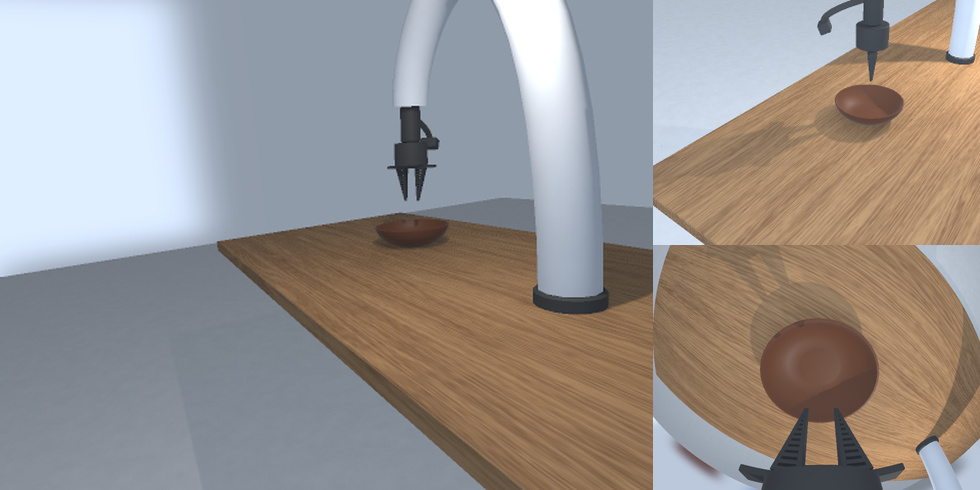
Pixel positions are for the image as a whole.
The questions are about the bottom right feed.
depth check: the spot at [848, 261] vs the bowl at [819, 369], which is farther the bowl at [819, 369]
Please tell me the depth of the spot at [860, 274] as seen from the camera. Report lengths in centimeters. about 16.8 cm
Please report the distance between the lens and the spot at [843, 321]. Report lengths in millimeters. about 202 mm
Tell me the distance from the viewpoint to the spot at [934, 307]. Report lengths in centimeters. about 17.5 cm
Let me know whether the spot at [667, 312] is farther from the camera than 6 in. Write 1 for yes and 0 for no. 1
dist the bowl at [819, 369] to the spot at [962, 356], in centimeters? about 33.4 cm
